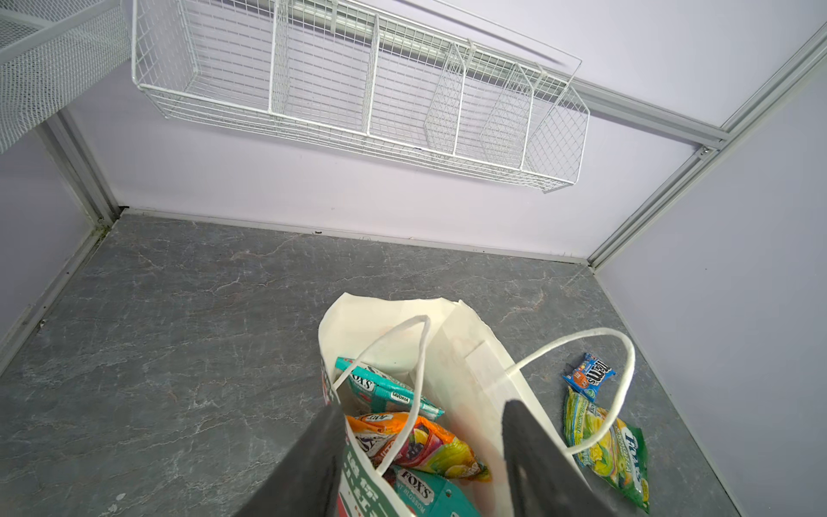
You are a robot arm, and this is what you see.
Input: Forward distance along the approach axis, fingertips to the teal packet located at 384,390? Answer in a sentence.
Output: Moving straight along its axis, the tool tip reaches the level of the teal packet located at 384,390 after 0.165 m.
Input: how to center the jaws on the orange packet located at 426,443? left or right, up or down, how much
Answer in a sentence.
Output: For the TCP to aim directly at the orange packet located at 426,443, the required in-plane correction is 0.010 m to the right and 0.212 m down.
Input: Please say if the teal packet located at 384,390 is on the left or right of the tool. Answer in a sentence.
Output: Compared with the jaws, the teal packet located at 384,390 is off to the left.
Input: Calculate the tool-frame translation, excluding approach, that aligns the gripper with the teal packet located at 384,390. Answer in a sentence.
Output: The alignment correction needed for the teal packet located at 384,390 in the tool frame is 0.035 m to the left and 0.184 m down.
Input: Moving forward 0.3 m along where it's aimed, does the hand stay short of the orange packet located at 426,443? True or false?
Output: False
